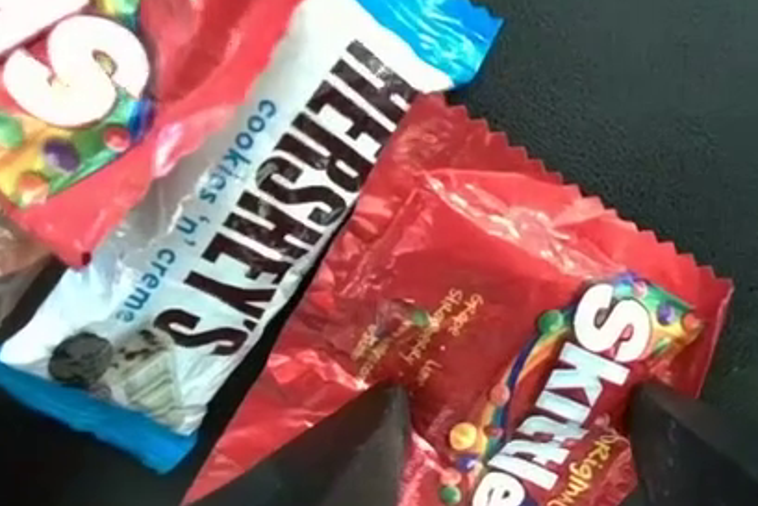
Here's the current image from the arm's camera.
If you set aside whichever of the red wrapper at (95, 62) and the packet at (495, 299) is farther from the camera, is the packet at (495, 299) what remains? No
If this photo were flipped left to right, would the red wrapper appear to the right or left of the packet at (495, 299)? Right
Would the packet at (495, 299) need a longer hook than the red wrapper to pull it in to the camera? Yes
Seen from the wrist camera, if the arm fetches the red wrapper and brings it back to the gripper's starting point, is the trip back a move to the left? No
